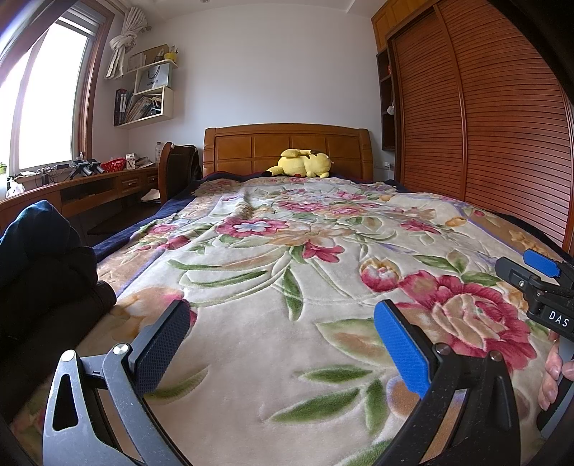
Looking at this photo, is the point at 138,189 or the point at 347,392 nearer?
the point at 347,392

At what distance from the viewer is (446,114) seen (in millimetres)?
868

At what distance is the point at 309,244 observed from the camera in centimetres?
49.9

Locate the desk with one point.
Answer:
[90, 186]

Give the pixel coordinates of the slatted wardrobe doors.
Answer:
[484, 125]

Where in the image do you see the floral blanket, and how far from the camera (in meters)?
(287, 251), 0.460 meters

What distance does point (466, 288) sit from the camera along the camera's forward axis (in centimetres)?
28.3

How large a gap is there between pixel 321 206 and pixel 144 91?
1.772 metres

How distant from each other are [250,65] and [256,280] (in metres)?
1.958

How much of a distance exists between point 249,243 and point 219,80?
1779 millimetres

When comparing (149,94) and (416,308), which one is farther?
(149,94)

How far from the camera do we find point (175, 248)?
0.480 meters

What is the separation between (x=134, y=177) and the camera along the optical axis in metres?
1.265

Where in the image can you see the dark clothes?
[43, 272]

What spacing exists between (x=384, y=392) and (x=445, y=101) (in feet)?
4.826

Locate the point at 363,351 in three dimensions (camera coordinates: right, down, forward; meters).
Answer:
(0.086, 0.116, 0.200)

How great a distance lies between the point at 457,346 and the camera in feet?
0.569

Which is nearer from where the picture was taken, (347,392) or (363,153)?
(347,392)

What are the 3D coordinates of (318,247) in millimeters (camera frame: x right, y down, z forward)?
(80, 14, 477)

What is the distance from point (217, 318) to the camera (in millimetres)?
258

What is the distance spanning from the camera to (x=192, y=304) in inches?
11.16

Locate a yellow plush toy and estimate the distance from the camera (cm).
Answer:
(300,163), 153.1 cm
